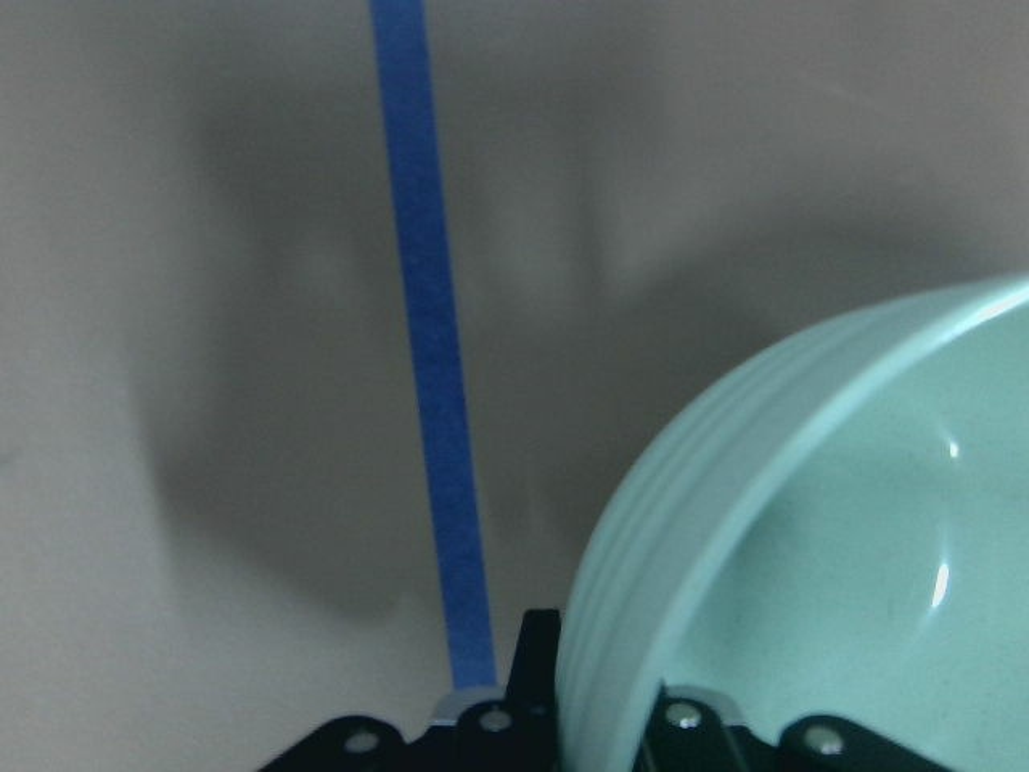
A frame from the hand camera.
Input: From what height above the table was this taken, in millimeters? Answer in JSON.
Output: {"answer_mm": 154}
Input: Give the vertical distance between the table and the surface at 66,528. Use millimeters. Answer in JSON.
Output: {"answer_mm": 0}
